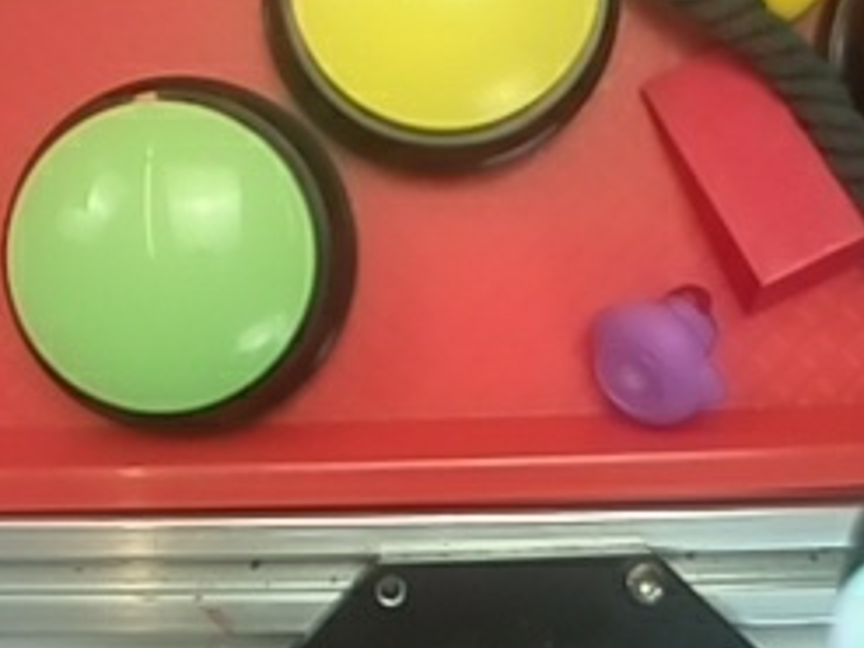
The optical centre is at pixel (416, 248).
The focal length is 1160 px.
Camera-frame coordinates of the green button (x forward, y right, z up), in millimetres? (257, -53, -1)
